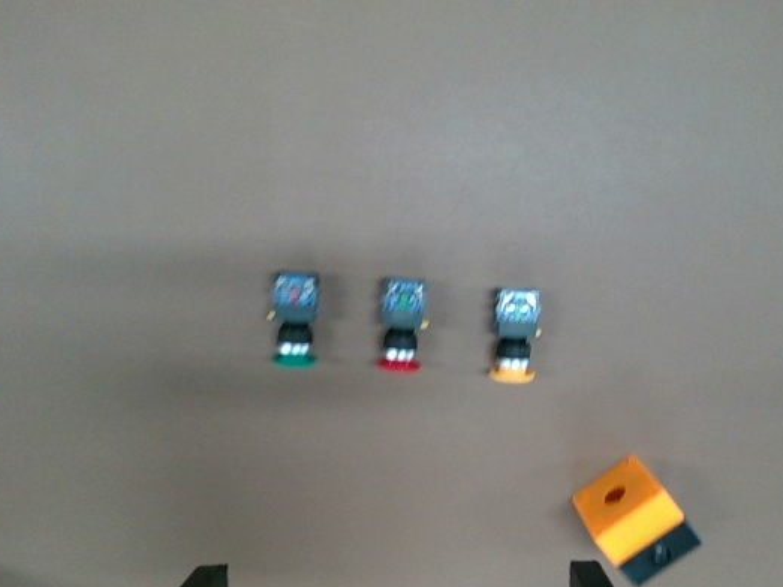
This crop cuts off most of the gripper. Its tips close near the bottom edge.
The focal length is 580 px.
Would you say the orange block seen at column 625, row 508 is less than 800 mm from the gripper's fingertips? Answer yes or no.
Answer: Yes
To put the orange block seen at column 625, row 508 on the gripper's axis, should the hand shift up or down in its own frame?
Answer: Down
